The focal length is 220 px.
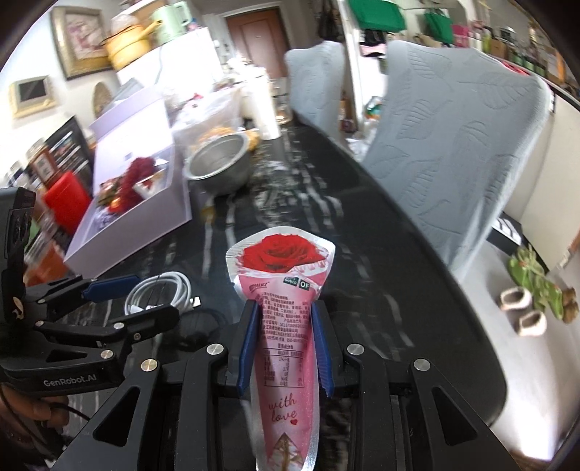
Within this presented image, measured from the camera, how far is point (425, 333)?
5.11 inches

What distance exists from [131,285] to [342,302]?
188mm

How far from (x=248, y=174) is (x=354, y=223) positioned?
0.16 m

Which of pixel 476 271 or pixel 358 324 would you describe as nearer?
pixel 358 324

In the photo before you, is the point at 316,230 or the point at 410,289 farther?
the point at 316,230

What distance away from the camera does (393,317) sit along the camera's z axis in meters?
0.14

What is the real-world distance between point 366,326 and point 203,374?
0.12m

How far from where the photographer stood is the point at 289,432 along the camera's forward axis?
0.253 ft

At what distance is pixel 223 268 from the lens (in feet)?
0.70

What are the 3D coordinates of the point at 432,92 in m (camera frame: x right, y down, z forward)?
(0.310, -0.328, 0.308)

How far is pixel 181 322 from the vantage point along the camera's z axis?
180 mm

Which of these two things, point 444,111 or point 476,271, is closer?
point 444,111

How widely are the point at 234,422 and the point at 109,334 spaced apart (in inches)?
3.95

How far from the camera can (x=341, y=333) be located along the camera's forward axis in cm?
8.8

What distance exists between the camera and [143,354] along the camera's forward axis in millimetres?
163

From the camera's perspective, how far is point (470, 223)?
0.947 feet

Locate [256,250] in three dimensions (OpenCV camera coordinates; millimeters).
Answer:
(-19, 2, 147)
